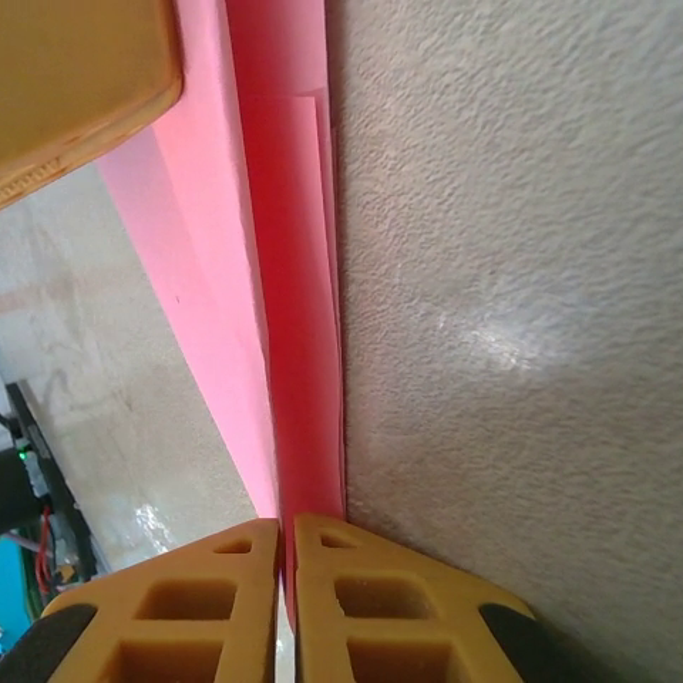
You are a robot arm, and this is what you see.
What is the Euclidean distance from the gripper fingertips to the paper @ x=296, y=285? 44 mm
